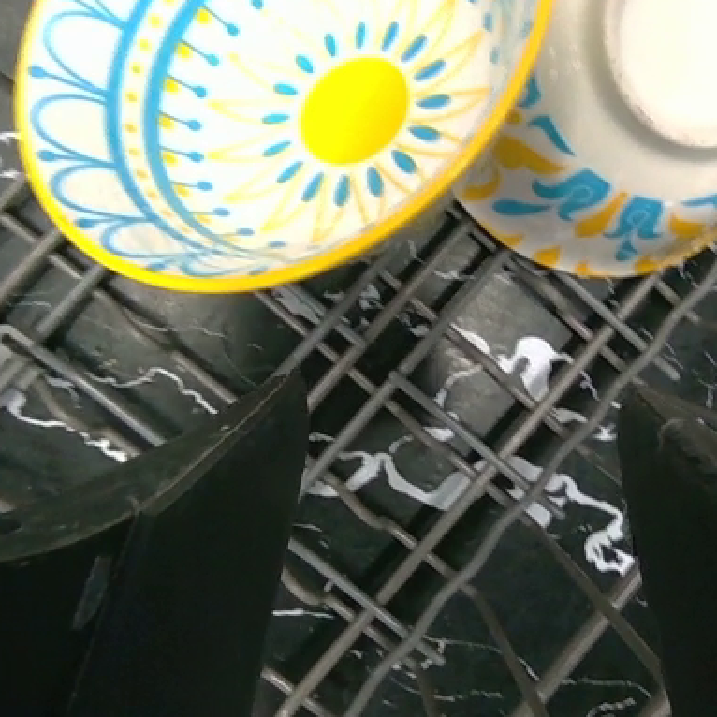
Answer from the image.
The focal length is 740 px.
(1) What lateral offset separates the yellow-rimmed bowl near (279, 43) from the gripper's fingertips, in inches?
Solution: 1.9 inches to the left
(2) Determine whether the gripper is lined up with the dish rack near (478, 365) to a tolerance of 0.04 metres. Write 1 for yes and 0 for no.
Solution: 0
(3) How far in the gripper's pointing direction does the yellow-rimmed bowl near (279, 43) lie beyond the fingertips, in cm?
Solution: 9.5 centimetres
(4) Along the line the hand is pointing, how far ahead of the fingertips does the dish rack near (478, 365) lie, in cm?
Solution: 5.7 centimetres
